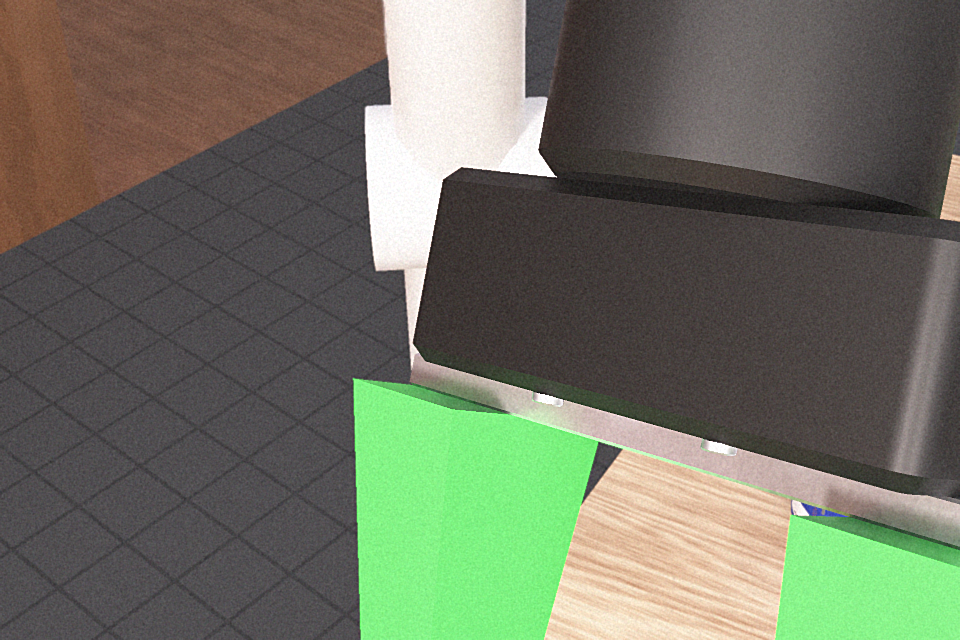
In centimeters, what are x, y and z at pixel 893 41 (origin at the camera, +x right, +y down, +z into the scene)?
(5.4, -3.6, 18.4)

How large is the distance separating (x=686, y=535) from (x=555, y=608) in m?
0.064

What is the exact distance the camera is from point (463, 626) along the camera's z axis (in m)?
0.235

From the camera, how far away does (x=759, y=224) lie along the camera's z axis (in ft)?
0.607

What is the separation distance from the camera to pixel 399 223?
18.20 inches

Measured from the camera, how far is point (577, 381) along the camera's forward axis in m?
0.206

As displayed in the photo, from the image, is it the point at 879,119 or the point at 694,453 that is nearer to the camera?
the point at 879,119

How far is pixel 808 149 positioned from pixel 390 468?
0.094 metres

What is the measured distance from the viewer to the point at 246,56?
263.5cm

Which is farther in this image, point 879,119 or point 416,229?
point 416,229

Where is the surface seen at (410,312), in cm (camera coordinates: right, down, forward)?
(-2.5, -0.3, 51.0)

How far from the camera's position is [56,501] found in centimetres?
57.7

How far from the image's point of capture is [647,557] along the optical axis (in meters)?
0.544

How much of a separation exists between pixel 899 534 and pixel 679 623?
0.351m

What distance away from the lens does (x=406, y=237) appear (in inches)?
18.33

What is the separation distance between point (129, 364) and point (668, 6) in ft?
1.642

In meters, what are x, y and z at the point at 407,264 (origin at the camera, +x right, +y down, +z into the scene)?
(-0.025, -0.019, 0.480)

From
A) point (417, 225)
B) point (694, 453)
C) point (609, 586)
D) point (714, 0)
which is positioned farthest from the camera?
point (609, 586)

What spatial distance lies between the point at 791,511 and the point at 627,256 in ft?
1.231

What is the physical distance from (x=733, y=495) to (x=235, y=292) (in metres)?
0.265

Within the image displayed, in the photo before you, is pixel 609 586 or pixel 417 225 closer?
pixel 417 225

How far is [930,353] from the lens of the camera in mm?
166

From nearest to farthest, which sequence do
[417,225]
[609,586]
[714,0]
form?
[714,0], [417,225], [609,586]
